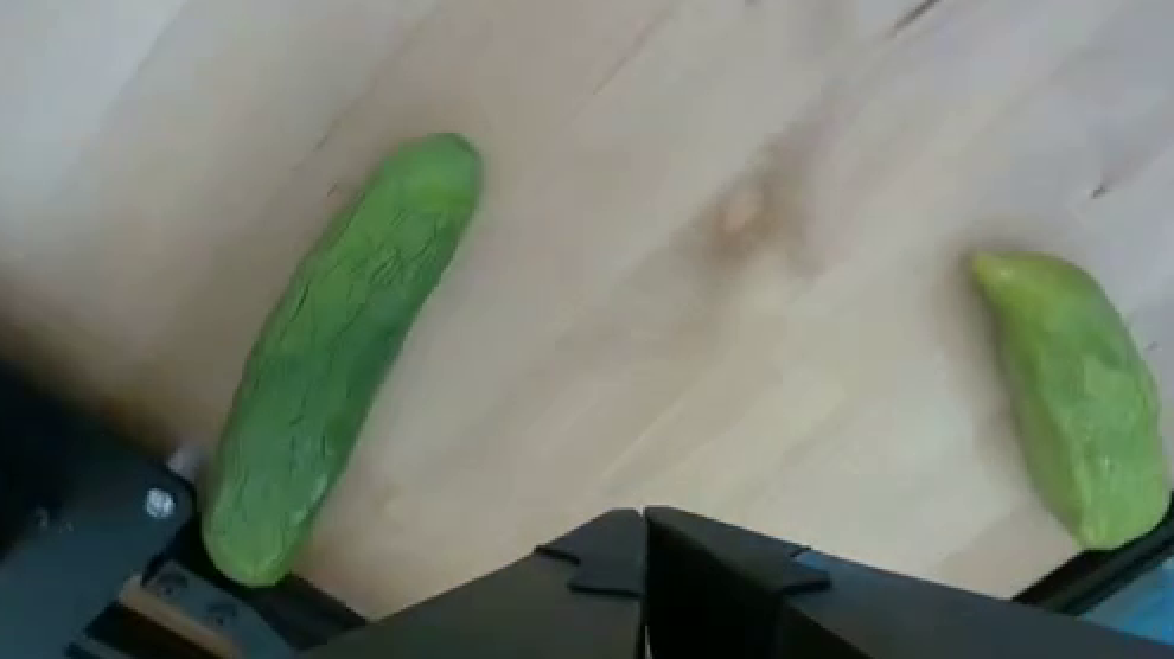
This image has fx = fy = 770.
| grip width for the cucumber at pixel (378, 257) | 35 mm |
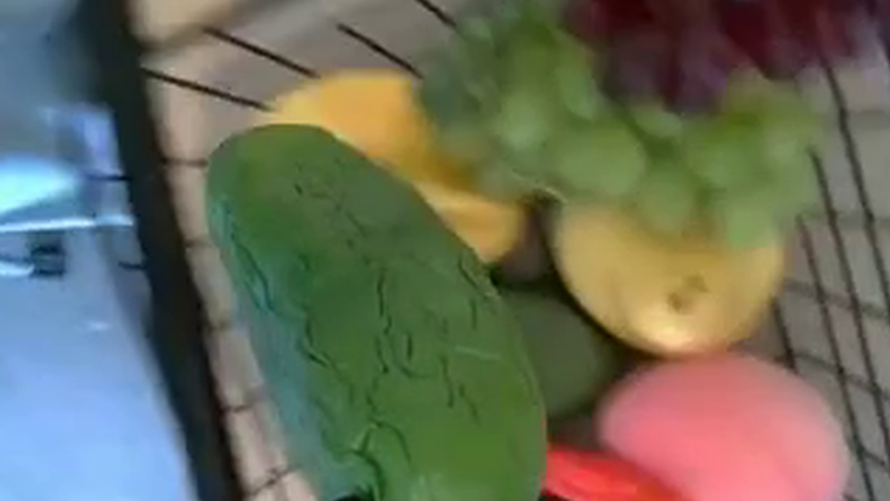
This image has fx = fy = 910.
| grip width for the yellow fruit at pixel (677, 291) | 35 mm |
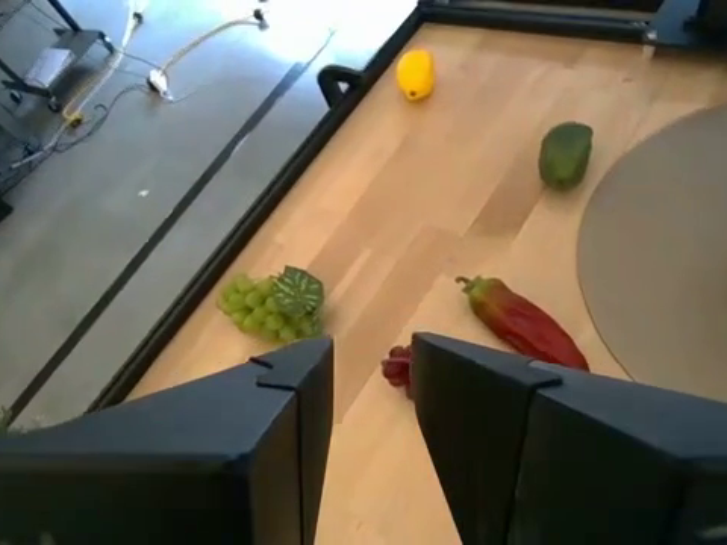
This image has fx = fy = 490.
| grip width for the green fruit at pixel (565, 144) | 46 mm |
